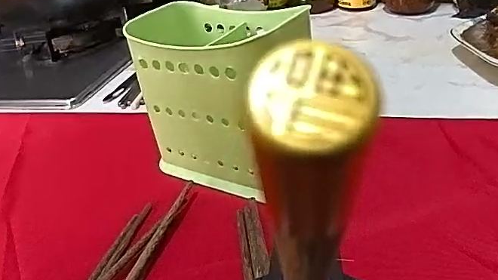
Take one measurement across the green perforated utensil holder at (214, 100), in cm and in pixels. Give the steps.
Actual span ≈ 15.4 cm
Edge pixels: (174, 176), (225, 9)
Apparent span = √((225 − 174)² + (176 − 9)²) = 175 px
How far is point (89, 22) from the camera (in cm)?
70.8
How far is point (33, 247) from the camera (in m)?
0.330
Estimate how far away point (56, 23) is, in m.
0.657
